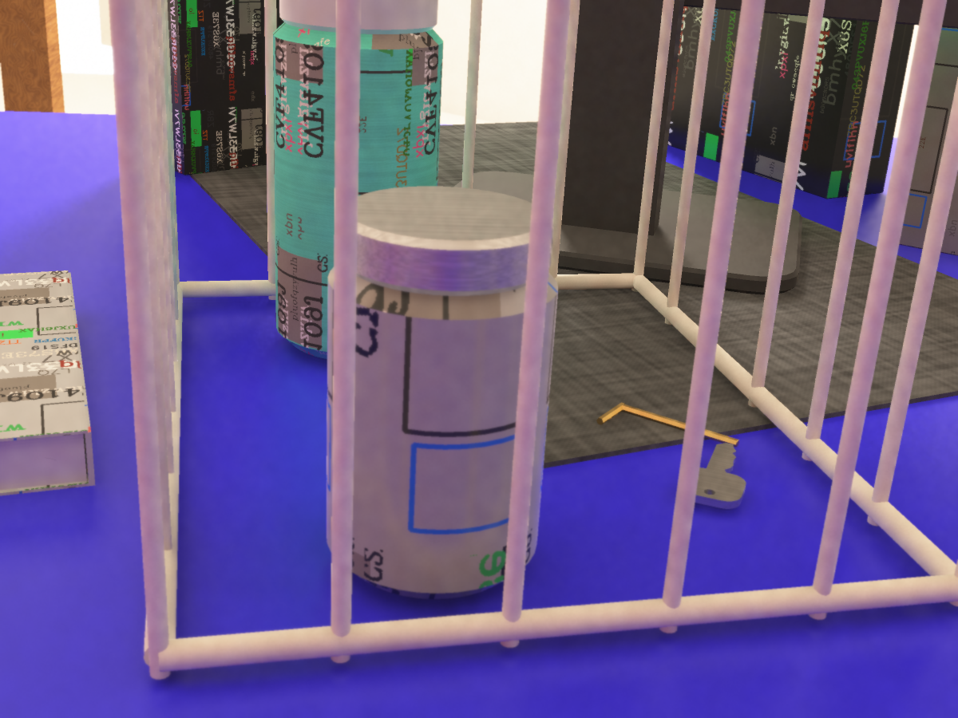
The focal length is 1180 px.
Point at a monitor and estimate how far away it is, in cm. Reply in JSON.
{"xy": [622, 147], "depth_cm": 66.5}
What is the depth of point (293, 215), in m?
0.486
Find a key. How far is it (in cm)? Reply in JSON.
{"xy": [720, 480], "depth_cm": 41.7}
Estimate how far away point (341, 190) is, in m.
0.266
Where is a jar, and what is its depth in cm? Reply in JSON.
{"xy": [438, 388], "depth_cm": 31.3}
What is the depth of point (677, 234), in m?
0.556
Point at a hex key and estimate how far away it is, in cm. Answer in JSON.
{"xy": [663, 421], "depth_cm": 46.4}
